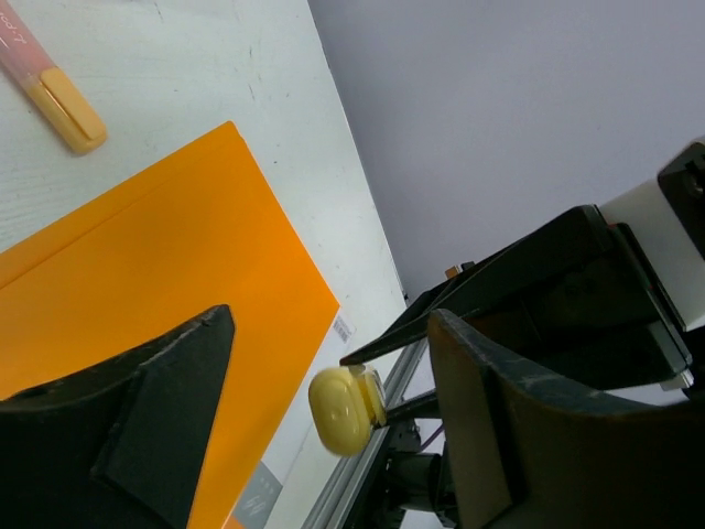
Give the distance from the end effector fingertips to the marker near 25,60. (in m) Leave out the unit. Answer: 0.224
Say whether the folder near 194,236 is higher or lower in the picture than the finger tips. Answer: higher
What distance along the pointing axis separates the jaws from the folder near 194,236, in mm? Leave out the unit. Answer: 139
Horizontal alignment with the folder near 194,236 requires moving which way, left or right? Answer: left
